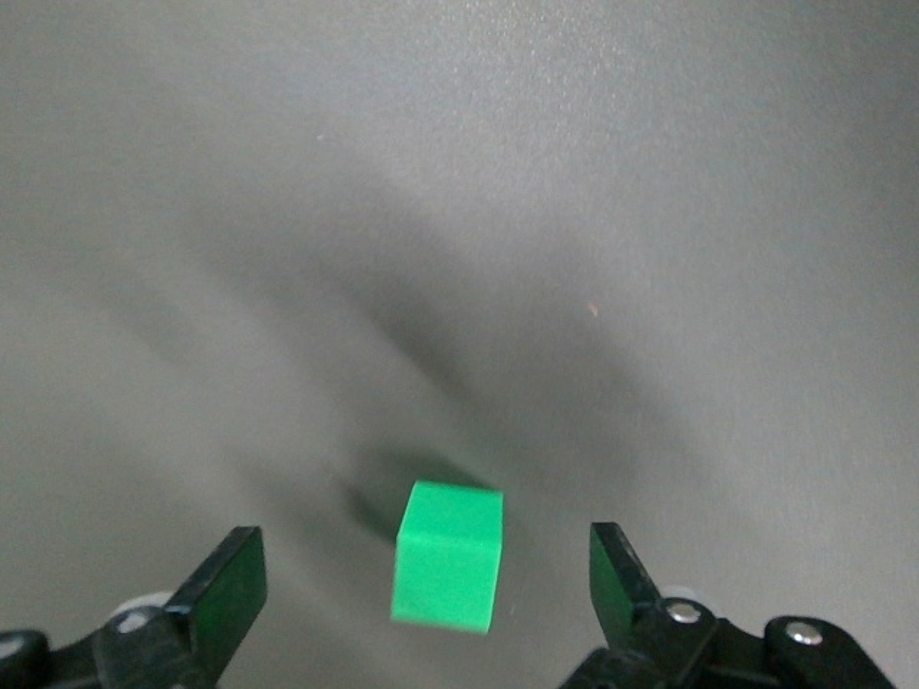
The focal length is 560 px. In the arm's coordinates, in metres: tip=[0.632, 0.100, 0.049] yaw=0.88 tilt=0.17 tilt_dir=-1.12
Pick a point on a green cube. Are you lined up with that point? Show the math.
Green cube: pixel (448, 544)
Where the gripper would land: (444, 491)
Offset right in the image ≈ 0.004 m
Offset up in the image ≈ -0.008 m
Image right, in the arm's axes = (cos(yaw), sin(yaw)) = (cos(0.88), sin(0.88)) = (0.637, 0.771)
Image up, in the arm's axes = (-sin(yaw), cos(yaw)) = (-0.771, 0.637)
Move = offset right · image right + offset up · image up = 0.004 · (0.637, 0.771) + (-0.008) · (-0.771, 0.637) = (0.009, -0.002) m
Target = tip + move = (0.632, 0.100) + (0.009, -0.002) = (0.641, 0.098) m
Length of the move = √(0.009² + (-0.002)²) = 0.009 m
Lined up (within 0.02 m)? 0.009 < 0.02, so yes
